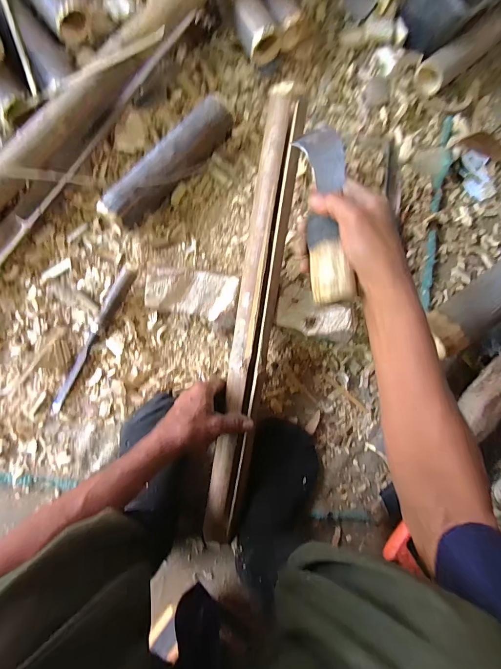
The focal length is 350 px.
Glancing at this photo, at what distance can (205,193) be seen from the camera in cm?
57.4

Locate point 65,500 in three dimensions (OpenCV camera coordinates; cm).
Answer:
(-18.6, 16.6, 34.7)

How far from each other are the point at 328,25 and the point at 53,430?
0.821 metres

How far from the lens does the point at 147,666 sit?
224mm

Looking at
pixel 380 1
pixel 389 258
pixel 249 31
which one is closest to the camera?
pixel 389 258

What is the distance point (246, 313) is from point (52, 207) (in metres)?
0.358

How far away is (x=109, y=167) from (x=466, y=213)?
0.627 metres

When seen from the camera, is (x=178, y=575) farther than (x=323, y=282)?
Yes

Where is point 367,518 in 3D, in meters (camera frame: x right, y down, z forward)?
(0.195, 0.307, 0.577)

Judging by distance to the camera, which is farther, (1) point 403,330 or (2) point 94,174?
(2) point 94,174

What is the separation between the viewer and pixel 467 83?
2.083ft

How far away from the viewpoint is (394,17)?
23.39 inches

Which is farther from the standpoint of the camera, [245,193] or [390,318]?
[245,193]

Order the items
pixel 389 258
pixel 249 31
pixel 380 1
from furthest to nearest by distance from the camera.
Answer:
pixel 380 1 > pixel 249 31 > pixel 389 258

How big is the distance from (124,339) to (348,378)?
0.371 meters

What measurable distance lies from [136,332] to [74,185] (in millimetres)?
252

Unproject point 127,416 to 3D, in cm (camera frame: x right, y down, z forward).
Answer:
(-19.5, 12.9, 54.7)

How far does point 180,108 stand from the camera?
57.4 cm

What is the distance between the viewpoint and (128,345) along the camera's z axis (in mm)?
541

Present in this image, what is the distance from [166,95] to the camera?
57.0 cm

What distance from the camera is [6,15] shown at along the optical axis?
491 mm

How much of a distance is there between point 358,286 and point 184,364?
32.3cm

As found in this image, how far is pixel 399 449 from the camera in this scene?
1.130 feet
